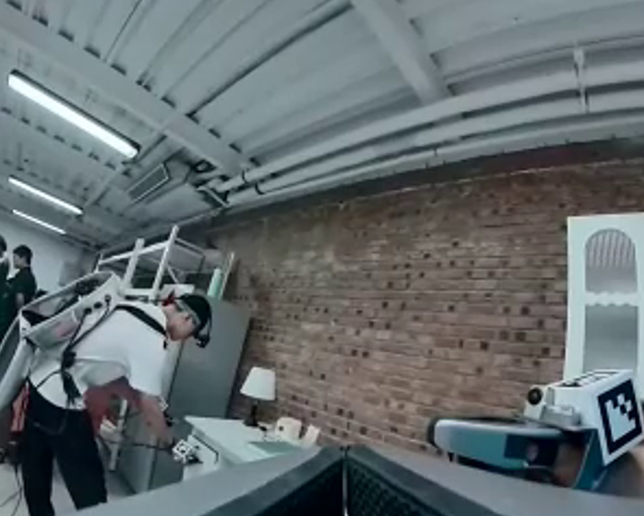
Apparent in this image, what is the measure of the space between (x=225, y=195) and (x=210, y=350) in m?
1.53

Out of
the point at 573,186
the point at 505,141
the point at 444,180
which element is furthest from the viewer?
the point at 444,180

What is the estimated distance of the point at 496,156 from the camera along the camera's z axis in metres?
1.75

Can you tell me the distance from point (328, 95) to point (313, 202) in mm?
830

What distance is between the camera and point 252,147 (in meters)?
2.96

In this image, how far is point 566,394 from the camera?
0.22 meters

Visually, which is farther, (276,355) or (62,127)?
(62,127)

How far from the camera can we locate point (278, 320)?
237.7 cm

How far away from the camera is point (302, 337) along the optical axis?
216.0cm

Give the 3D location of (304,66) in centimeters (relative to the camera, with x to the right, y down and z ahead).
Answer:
(-12.1, -122.3, 198.8)

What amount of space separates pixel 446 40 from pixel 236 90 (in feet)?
4.86

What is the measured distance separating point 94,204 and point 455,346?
18.959 feet

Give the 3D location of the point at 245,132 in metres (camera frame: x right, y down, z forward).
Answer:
(-0.659, -1.086, 2.773)

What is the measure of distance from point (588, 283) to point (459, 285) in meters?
0.69

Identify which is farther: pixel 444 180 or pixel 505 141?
pixel 444 180

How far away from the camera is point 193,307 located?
1575mm

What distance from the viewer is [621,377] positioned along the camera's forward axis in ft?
0.68

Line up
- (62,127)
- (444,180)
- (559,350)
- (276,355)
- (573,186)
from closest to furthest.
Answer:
(559,350)
(573,186)
(444,180)
(276,355)
(62,127)

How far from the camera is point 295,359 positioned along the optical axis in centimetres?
212.2

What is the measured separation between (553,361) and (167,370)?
7.263ft

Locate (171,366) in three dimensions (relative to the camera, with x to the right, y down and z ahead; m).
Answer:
(-1.005, 0.698, 2.022)

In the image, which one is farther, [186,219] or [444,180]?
[186,219]

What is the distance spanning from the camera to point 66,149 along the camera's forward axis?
3.50 metres
